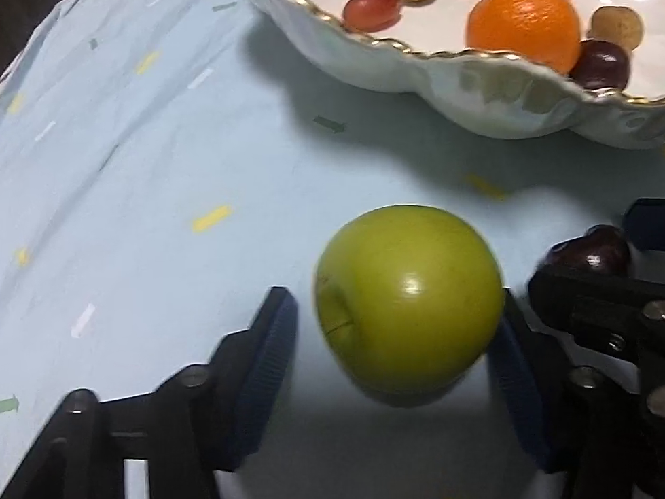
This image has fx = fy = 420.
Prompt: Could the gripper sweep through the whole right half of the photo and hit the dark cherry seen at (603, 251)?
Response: Yes.

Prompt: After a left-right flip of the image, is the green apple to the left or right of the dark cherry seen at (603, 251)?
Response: Right.

